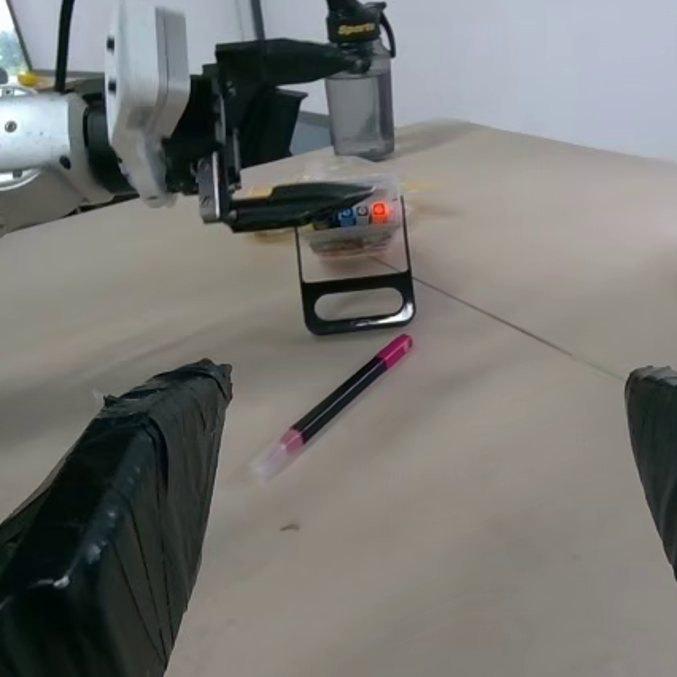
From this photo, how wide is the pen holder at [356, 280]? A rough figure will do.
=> 3 in
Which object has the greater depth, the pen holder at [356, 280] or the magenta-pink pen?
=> the pen holder
